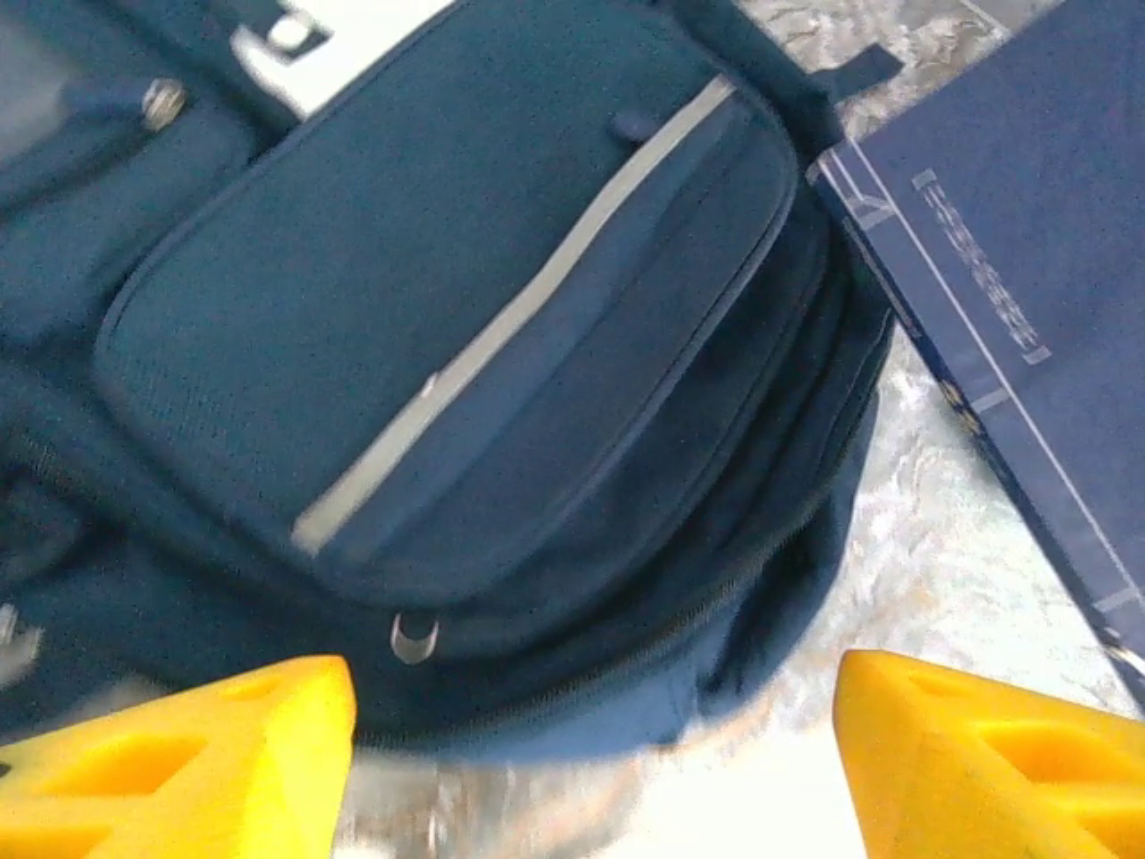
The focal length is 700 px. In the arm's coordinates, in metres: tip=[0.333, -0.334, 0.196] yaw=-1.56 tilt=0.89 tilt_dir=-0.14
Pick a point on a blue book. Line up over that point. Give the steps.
Blue book: pixel (992, 204)
Going straight down, the gripper lands at: (520, 722)
Offset right in the picture ≈ 0.091 m
Offset up in the picture ≈ 0.103 m
Picture right, in the arm's axes = (cos(yaw), sin(yaw)) = (cos(-1.56), sin(-1.56)) = (0.011, -1.000)
Picture up, in the arm's axes = (-sin(yaw), cos(yaw)) = (1.000, 0.011)
Move = offset right · picture right + offset up · picture up = 0.091 · (0.011, -1.000) + 0.103 · (1.000, 0.011) = (0.104, -0.090) m
Target = tip + move = (0.333, -0.334) + (0.104, -0.090) = (0.437, -0.424) m
Distance to move = √(0.104² + (-0.090)²) = 0.138 m
Lined up before moving (within 0.02 m)? 0.138 ≥ 0.02, so no
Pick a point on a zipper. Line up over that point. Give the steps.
Zipper: pixel (113, 115)
Going straight down, the gripper lands at: (520, 722)
Offset right in the picture ≈ -0.159 m
Offset up in the picture ≈ 0.206 m
Picture right, in the arm's axes = (cos(yaw), sin(yaw)) = (cos(-1.56), sin(-1.56)) = (0.011, -1.000)
Picture up, in the arm's axes = (-sin(yaw), cos(yaw)) = (1.000, 0.011)
Move = offset right · picture right + offset up · picture up = -0.159 · (0.011, -1.000) + 0.206 · (1.000, 0.011) = (0.204, 0.161) m
Target = tip + move = (0.333, -0.334) + (0.204, 0.161) = (0.537, -0.173) m
Distance to move = √(0.204² + 0.161²) = 0.260 m
Lined up before moving (within 0.02 m)? 0.260 ≥ 0.02, so no
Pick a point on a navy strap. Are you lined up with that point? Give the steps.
Navy strap: pixel (868, 70)
Going straight down, the gripper lands at: (520, 722)
Offset right in the picture ≈ 0.196 m
Offset up in the picture ≈ 0.358 m
Picture right, in the arm's axes = (cos(yaw), sin(yaw)) = (cos(-1.56), sin(-1.56)) = (0.011, -1.000)
Picture up, in the arm's axes = (-sin(yaw), cos(yaw)) = (1.000, 0.011)
Move = offset right · picture right + offset up · picture up = 0.196 · (0.011, -1.000) + 0.358 · (1.000, 0.011) = (0.360, -0.192) m
Target = tip + move = (0.333, -0.334) + (0.360, -0.192) = (0.693, -0.526) m
Distance to move = √(0.360² + (-0.192)²) = 0.408 m
Lined up (within 0.02 m)? 0.408 ≥ 0.02, so no
